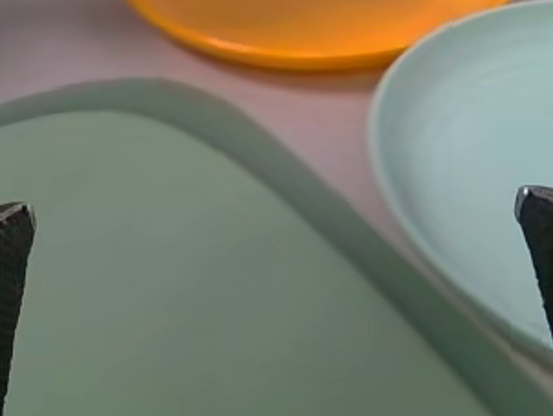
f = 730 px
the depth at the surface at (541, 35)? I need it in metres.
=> About 0.30 m
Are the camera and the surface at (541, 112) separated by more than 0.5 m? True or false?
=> False
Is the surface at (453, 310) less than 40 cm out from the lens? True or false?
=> True
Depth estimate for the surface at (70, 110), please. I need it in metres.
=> About 0.28 m
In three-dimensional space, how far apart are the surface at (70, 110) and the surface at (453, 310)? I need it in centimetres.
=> About 17 cm
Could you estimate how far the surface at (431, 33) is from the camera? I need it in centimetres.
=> About 29 cm
